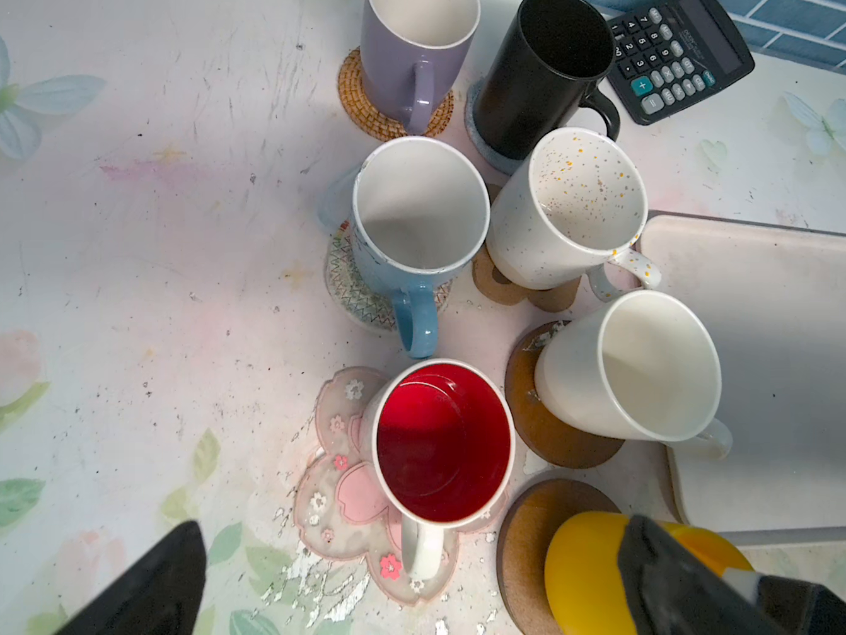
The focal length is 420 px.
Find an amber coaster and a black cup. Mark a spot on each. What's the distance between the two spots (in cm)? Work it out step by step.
Amber coaster: at (522, 539), depth ≈ 30.8 cm
Black cup: at (542, 68), depth ≈ 30.9 cm
Offset across the image ≈ 32.0 cm
Depth offset = 30.9 − 30.8 = 0.1 cm
Distance = √(offset across the image² + depth offset²) = √(32.0² + 0.1²) = 32.0 cm
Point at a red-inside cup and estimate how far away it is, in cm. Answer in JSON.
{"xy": [444, 441], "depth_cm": 31.3}
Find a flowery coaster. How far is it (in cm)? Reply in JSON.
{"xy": [339, 468], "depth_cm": 29.7}
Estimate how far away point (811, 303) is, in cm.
44.2
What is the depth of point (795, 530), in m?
0.37
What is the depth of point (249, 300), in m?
0.32
